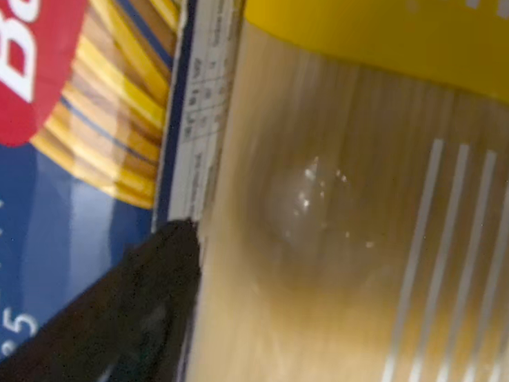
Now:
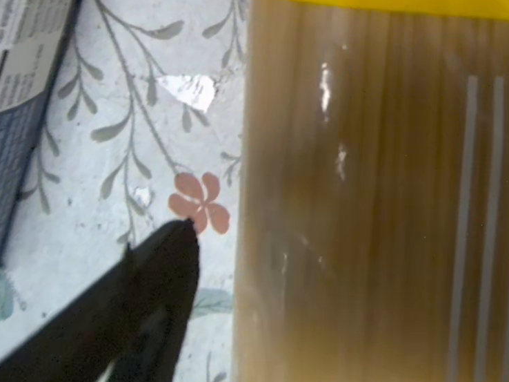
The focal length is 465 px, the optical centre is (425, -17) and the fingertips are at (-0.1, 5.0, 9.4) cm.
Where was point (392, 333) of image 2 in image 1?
out of view
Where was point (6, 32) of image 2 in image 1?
[197, 206]
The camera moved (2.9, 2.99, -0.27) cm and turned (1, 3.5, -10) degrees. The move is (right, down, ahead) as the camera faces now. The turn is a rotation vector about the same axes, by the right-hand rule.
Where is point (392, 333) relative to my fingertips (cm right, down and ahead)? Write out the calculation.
Match in image 1: out of view, so can't triangulate
Depth ≈ 8.9 cm
Right of the camera ≈ -0.6 cm
Down from the camera ≈ 6.3 cm
From the fingertips = (right, down, depth) − fingertips = (-0.6, 6.3, 8.9) − (-0.1, 5.0, 9.4) = (-0.5, 1.3, -0.5) cm
Between the fingers? yes
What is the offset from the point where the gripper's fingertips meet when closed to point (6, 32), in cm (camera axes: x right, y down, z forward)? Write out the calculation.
Match in image 1: (197, 206)
Lens distortion: small
With the camera's turn undone = (197, 206) rotated by (-1, -3.5, 10) degrees = (121, 177)
Parallax in y = 177 − 32 = 145 px
Pixels from centre = 177 − (-17) = 194 px
Depth = (focal length × move down − pixels from centre × move ahead) / parallax = (465 × 2.99 − 194 × (-0.27)) / 145 = (1390.35 − (-52.38)) / 145 = 1442.73 / 145 = 9.9 cm
Right of the camera = (x − centre x) × depth / focal length = (6 − 425) × 9.9 / 465 = -8.9 cm
Down from the camera = (y − centre y) × depth / focal length = (32 − (-17)) × 9.9 / 465 = 1.0 cm
From the fingertips = (right, down, depth) − fingertips = (-8.9, 1.0, 9.9) − (-0.1, 5.0, 9.4) = (-8.8, -4.0, 0.5) cm
Between the fingers? no
